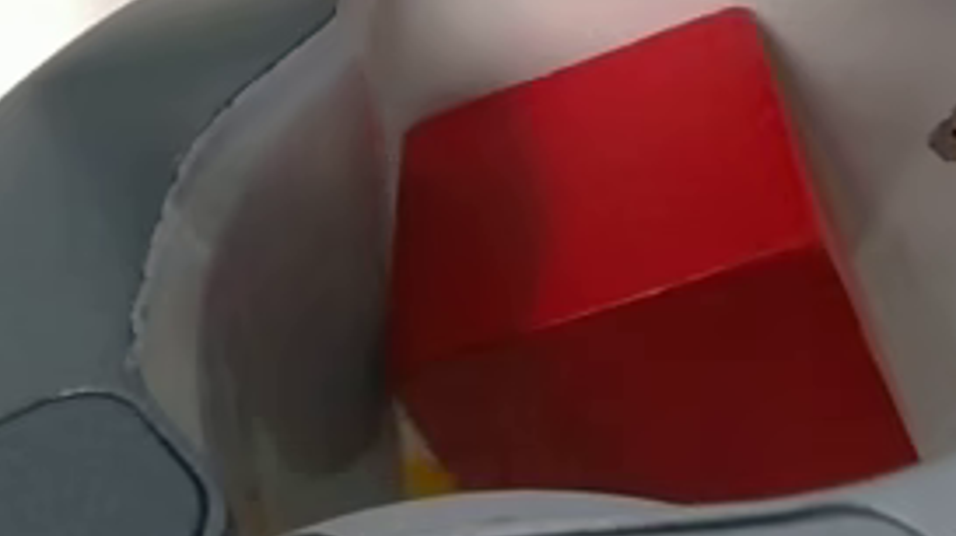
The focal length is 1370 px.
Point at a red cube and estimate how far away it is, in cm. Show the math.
Position in the image: (646, 296)
Opposite edges: (395, 386), (826, 232)
Apparent size = √((826 − 395)² + (386 − 232)²) = 458 px
Physical size ≈ 4.0 cm
Depth = focal length × physical size / apparent size = 1370 × 4.0 / 458 = 12.0 cm
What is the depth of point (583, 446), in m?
0.12
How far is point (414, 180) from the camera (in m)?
0.14
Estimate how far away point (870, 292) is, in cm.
16.1
